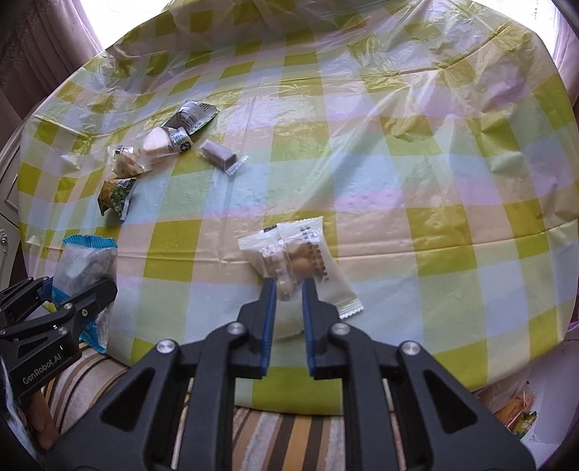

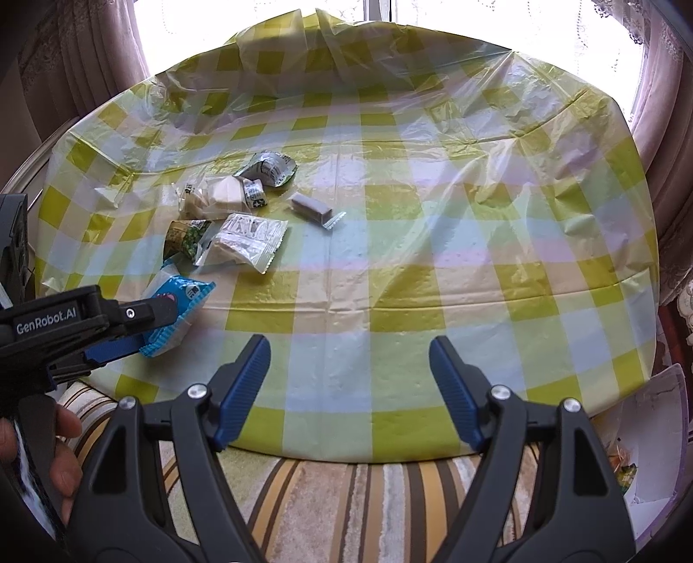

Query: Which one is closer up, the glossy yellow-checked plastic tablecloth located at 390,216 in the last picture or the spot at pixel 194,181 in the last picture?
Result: the glossy yellow-checked plastic tablecloth located at 390,216 in the last picture
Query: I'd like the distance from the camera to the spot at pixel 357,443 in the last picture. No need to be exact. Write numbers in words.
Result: one hundred thirty-nine millimetres
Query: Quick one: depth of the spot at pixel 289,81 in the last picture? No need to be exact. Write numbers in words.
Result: four hundred thirty-eight millimetres
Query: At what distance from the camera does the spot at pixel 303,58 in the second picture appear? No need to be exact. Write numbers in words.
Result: four hundred five millimetres
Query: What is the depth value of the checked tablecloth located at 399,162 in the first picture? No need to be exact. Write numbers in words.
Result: one hundred seventy-nine millimetres
